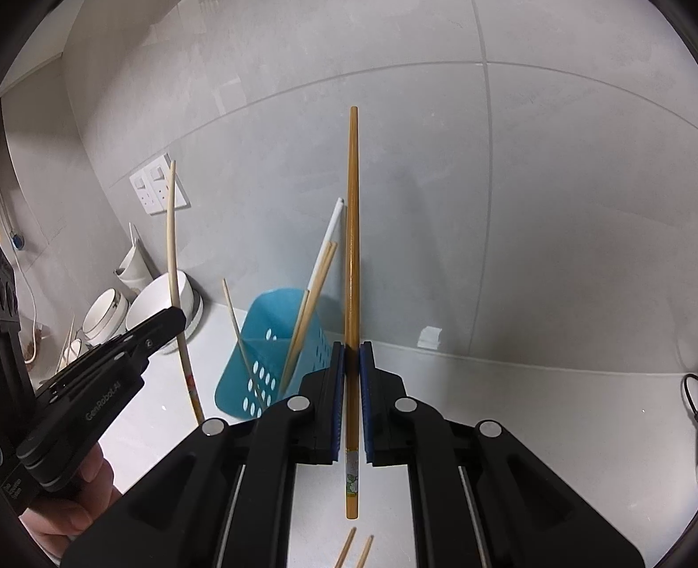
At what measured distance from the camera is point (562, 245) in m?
0.18

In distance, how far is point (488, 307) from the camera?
26.1 centimetres

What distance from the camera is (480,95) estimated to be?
135mm

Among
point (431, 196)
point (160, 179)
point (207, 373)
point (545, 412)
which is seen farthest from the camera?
point (207, 373)

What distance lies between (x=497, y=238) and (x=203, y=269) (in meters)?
0.47

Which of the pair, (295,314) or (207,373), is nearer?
(295,314)

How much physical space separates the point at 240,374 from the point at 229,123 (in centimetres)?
26.6

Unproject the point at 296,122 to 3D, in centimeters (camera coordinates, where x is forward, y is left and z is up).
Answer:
(20.4, 4.6, 13.9)

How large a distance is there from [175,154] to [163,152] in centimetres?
3.1

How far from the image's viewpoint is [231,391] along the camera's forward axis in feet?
0.81

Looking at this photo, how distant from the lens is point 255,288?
425 millimetres

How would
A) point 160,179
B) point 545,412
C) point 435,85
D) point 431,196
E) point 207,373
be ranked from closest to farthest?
point 435,85
point 431,196
point 545,412
point 160,179
point 207,373

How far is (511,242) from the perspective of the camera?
0.20 m

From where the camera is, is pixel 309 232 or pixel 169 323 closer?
pixel 169 323

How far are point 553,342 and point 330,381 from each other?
29.9 cm

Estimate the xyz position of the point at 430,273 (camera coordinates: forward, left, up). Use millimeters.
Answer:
(264, -81, 10)

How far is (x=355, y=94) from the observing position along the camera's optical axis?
0.556 feet

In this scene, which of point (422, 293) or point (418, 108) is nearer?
point (418, 108)

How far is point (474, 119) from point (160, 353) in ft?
2.04

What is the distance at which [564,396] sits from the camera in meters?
0.25

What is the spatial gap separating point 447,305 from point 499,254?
8.8cm

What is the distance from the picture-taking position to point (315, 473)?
267 mm

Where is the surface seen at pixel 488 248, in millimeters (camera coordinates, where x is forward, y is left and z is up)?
(217, -123, 31)
